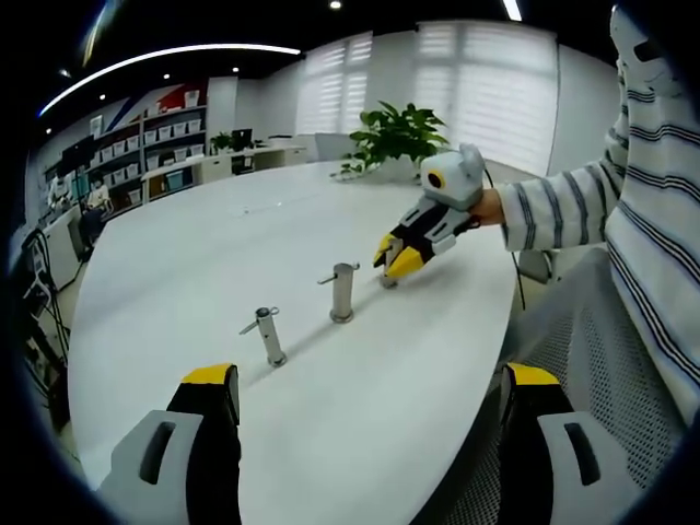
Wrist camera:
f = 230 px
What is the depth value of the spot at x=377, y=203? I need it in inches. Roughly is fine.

25

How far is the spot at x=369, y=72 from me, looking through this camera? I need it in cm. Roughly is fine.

230

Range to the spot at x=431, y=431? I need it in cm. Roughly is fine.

15

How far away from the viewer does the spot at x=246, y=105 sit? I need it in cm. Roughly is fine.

387

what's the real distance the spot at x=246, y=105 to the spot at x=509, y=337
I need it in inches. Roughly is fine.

239

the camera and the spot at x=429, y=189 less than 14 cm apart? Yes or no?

no

